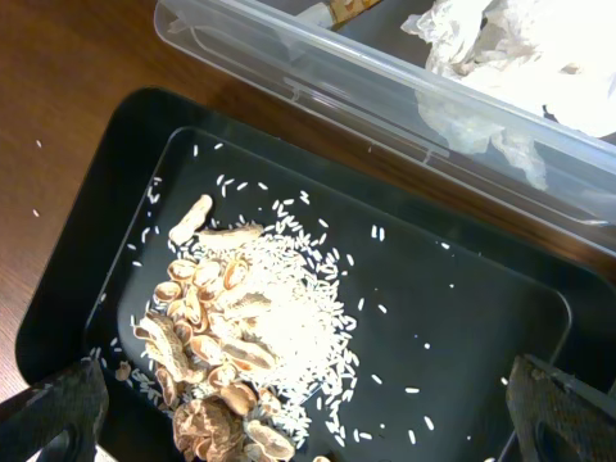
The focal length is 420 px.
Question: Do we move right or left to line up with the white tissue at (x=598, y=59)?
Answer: right

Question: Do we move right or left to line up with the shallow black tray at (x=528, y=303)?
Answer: right

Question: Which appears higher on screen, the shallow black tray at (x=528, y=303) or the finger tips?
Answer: the shallow black tray at (x=528, y=303)

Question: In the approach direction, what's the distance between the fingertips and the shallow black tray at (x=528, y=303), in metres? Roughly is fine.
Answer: 0.09 metres

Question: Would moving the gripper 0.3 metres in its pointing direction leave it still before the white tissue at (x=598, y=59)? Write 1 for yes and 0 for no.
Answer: 0

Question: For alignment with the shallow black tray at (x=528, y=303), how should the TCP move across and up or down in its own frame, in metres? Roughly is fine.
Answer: right by 0.10 metres; down by 0.05 metres

